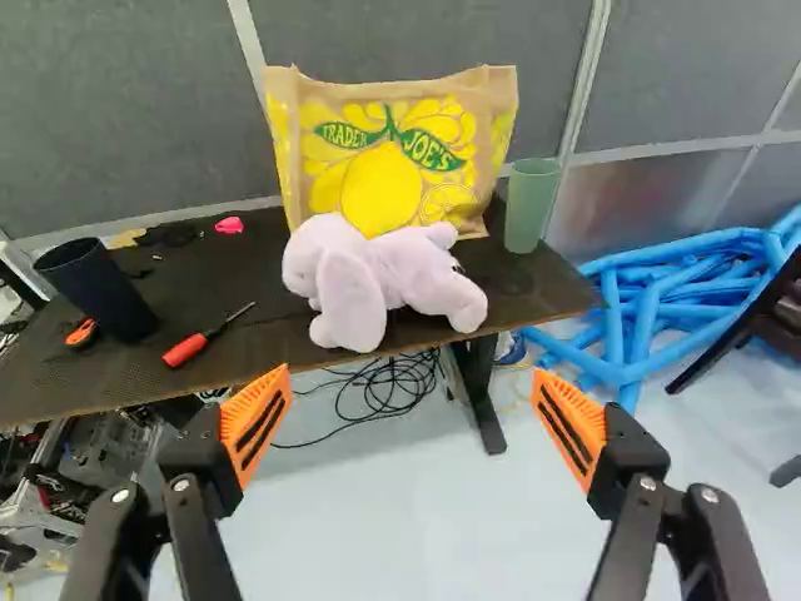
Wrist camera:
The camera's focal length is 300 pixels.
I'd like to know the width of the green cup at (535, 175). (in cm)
The green cup at (535, 175): about 8.3 centimeters.
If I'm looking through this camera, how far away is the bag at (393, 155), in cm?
Approximately 62.5 centimeters.
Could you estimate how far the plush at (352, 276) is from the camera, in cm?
Maybe 38.9 centimeters.
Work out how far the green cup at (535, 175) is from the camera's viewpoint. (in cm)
I'd say 52.4 centimeters.
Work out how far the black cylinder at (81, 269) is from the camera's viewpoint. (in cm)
Roughly 42.4 centimeters.
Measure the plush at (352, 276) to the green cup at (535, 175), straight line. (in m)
My estimate is 0.375 meters.
